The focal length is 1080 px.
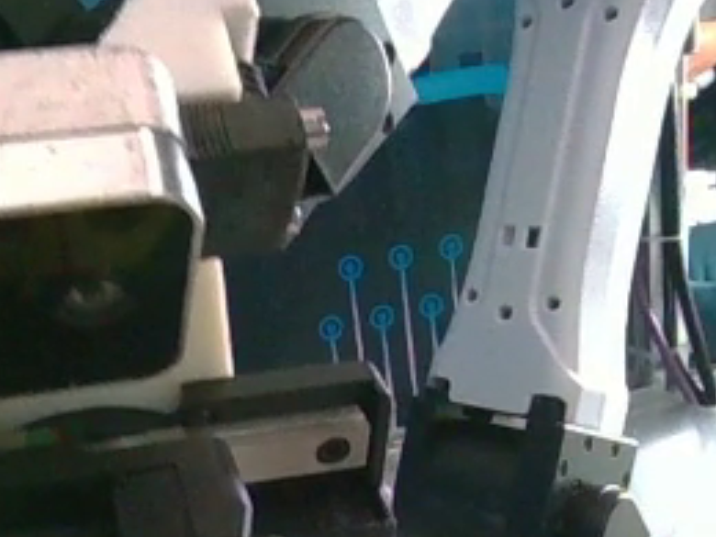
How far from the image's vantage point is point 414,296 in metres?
0.746

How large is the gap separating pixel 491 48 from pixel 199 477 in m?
0.613

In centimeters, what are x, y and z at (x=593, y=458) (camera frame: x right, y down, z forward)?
(8.5, 7.0, 40.3)

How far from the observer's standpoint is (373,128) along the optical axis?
0.264m

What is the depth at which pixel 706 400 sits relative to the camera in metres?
0.763

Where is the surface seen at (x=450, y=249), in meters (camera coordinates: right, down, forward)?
(0.061, -0.012, 0.749)

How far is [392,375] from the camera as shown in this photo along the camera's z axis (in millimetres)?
752

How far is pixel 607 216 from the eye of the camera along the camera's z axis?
408 mm

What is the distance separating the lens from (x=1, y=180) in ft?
0.366

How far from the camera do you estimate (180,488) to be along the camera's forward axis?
15.2 centimetres

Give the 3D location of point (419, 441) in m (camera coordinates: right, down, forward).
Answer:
(0.024, 0.068, 0.423)

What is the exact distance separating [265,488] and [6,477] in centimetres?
4.7

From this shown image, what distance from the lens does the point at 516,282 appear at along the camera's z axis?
0.413 m

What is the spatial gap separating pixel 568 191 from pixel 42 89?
0.310m

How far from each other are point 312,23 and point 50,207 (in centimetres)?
15.3

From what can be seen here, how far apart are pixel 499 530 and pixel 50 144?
0.313 metres

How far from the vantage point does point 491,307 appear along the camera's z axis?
1.371ft
